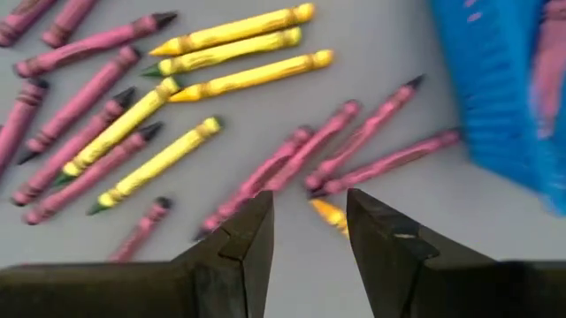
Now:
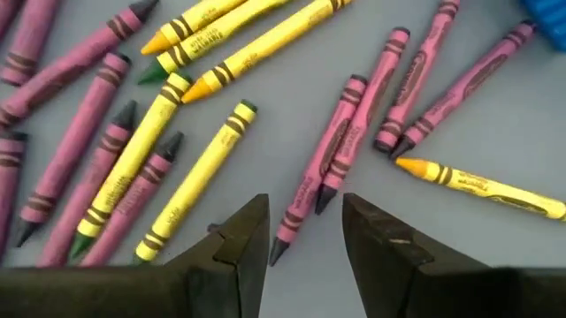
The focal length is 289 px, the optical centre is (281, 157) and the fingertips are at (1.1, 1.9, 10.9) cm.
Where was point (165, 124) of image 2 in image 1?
[151, 113]
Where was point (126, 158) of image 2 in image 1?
[114, 128]
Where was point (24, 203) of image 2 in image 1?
[31, 135]
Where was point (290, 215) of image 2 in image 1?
[218, 212]
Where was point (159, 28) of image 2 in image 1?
[169, 39]
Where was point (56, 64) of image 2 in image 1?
[84, 41]
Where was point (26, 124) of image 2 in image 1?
[51, 77]
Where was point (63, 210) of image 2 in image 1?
[57, 150]
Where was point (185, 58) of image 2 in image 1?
[181, 68]
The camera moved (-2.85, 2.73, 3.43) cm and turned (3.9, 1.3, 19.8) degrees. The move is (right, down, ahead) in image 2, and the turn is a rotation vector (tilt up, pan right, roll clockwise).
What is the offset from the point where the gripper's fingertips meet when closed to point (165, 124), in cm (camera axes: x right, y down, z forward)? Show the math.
In image 1: (151, 113)
Lens distortion: small
Corrected for the turn = (151, 113) rotated by (-3.9, -1.3, -19.8) degrees = (140, 180)
Parallax in y = 180 − 124 = 56 px
Pixels from centre = 180 − 157 = 23 px
Depth = (focal length × move down − pixels from centre × move ahead) ÷ parallax = (289 × 2.73 − 23 × 3.43) ÷ 56 = (788.97 − 78.89) ÷ 56 = 710.08 ÷ 56 = 12.7 cm
Right of the camera = (x − centre x) × depth ÷ focal length = (165 − 281) × 12.7 ÷ 289 = -5.1 cm
Down from the camera = (y − centre y) × depth ÷ focal length = (124 − 157) × 12.7 ÷ 289 = -1.5 cm
Offset = (right, down, depth) − fingertips = (-5.1, -1.5, 12.7) − (1.1, 1.9, 10.9) = (-6.2, -3.4, 1.8) cm
Is that point where the fingertips would close? no
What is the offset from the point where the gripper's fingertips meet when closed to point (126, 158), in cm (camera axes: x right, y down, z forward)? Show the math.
In image 1: (114, 128)
Lens distortion: small
Corrected for the turn = (114, 128) rotated by (-3.9, -1.3, -19.8) degrees = (108, 207)
Parallax in y = 207 − 158 = 49 px
Pixels from centre = 207 − 157 = 50 px
Depth = (focal length × move down − pixels from centre × move ahead) ÷ parallax = (289 × 2.73 − 50 × 3.43) ÷ 49 = (788.97 − 171.5) ÷ 49 = 617.47 ÷ 49 = 12.6 cm
Right of the camera = (x − centre x) × depth ÷ focal length = (126 − 281) × 12.6 ÷ 289 = -6.8 cm
Down from the camera = (y − centre y) × depth ÷ focal length = (158 − 157) × 12.6 ÷ 289 = 0.0 cm
Offset = (right, down, depth) − fingertips = (-6.8, 0.0, 12.6) − (1.1, 1.9, 10.9) = (-7.9, -1.9, 1.7) cm
Is that point where the fingertips would close? no
